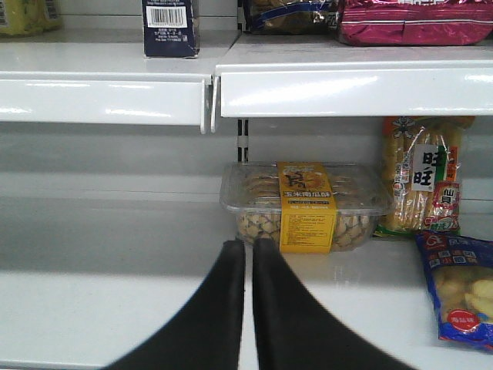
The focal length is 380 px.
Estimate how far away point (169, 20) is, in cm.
31.2
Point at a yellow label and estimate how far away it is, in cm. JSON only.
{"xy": [304, 203], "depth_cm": 52.6}
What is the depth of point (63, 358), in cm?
42.6
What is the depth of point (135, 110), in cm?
27.0
